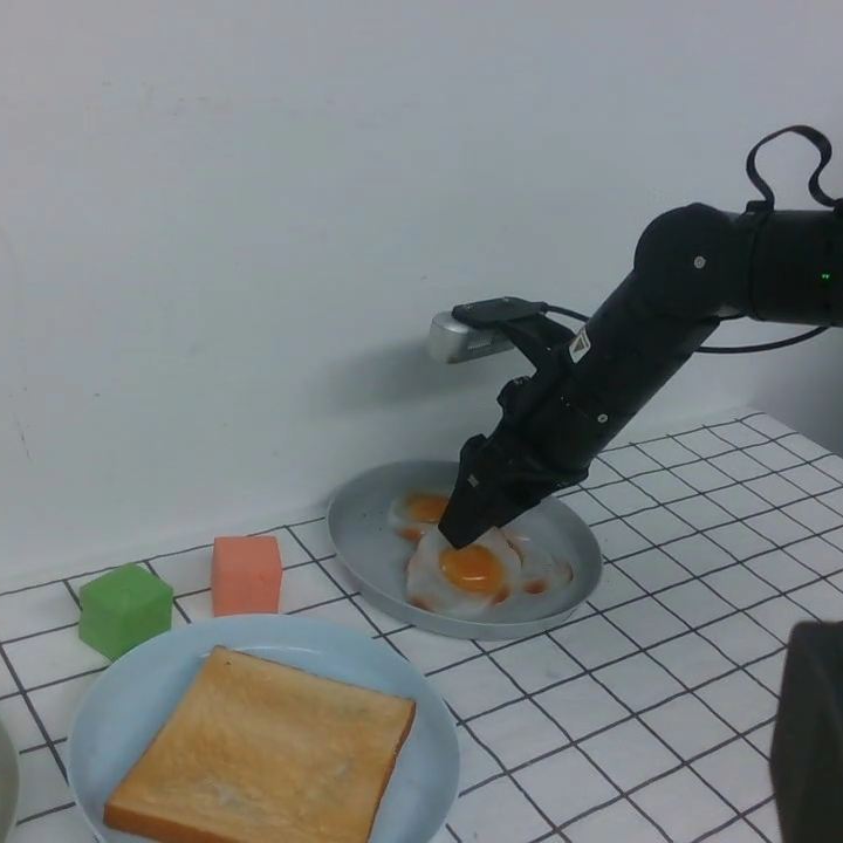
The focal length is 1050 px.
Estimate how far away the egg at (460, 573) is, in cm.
68.8
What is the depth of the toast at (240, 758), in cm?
49.1
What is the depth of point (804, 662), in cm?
10.7
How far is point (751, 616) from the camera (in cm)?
73.9
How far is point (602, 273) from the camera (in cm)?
77.7
